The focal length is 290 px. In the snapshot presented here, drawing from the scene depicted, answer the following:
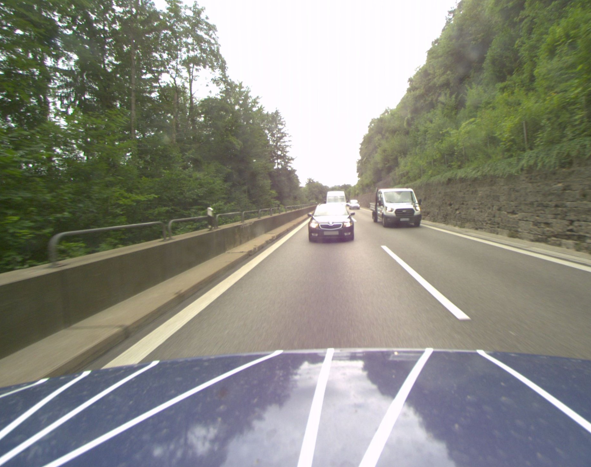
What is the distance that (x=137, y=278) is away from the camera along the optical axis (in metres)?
5.14

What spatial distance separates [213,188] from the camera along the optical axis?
21.1 meters

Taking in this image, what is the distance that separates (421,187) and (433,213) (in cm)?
430

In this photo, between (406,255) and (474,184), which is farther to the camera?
(474,184)

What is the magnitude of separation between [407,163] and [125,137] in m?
25.1

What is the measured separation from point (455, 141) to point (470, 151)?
1.36 m

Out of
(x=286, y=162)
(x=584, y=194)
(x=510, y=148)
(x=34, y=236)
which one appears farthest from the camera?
(x=286, y=162)

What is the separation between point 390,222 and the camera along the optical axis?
54.8 ft

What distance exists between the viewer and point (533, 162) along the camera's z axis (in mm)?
8574

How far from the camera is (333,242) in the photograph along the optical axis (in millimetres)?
11705

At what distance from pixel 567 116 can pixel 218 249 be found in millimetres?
11275

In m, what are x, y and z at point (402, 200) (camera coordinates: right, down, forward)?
(7.22, -2.19, 18.65)

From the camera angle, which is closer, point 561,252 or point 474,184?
point 561,252

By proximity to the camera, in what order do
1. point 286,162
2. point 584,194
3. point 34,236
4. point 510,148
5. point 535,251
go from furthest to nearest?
point 286,162 > point 510,148 > point 34,236 > point 535,251 > point 584,194

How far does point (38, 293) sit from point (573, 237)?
10.4 m

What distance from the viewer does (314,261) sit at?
8317mm

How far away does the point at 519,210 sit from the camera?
29.7ft

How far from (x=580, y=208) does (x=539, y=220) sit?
1.50 meters

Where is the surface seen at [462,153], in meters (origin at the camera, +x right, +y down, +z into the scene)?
(9.00, -4.27, 14.32)

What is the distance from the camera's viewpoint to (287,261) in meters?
8.55

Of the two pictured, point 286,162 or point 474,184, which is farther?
point 286,162

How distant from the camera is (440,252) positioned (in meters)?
8.37

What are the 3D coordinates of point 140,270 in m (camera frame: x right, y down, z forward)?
(-2.48, 0.57, 5.22)
